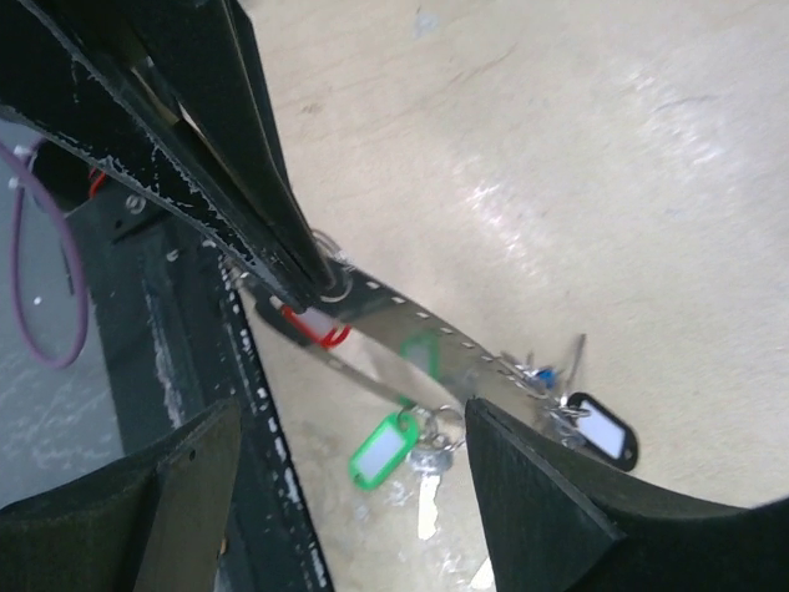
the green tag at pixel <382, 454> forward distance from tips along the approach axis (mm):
57
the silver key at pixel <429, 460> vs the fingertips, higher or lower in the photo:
lower
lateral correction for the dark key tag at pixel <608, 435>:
right
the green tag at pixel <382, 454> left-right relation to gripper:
right
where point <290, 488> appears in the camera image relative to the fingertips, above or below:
below
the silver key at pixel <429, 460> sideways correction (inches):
1.5 to the right
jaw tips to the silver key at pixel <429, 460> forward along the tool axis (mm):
50
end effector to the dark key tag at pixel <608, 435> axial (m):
0.041
